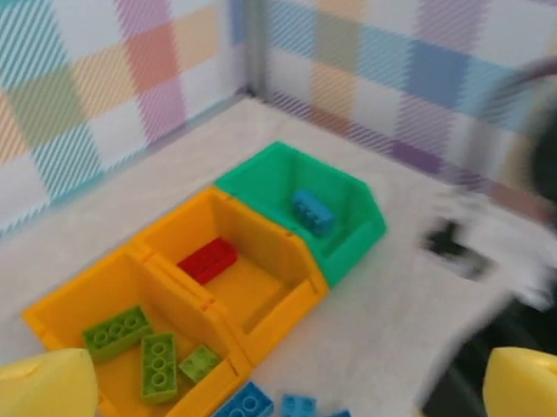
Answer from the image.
Q1. If the lime green lego at [118, 332] were slid straight toward the small green cube at [202, 359], would it move left or right across the image?
A1. Right

Q2. To switch this shot from landscape to portrait, suppose you rotate it a quarter turn to the right, clockwise. Would the lime green lego at [118, 332] then sit below or above the small green cube at [202, 359]?
A2. Above

